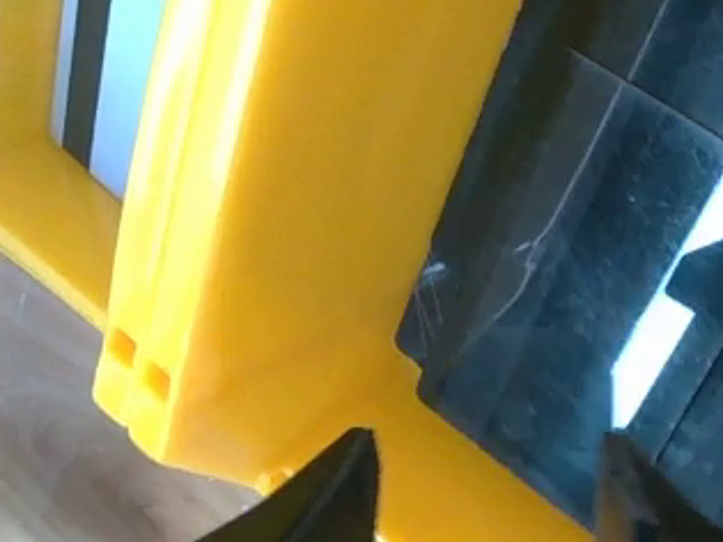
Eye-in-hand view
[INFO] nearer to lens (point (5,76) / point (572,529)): Point (572,529)
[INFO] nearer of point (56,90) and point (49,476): Point (56,90)
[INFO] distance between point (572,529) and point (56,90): 17.6cm
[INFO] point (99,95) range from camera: 26.5cm
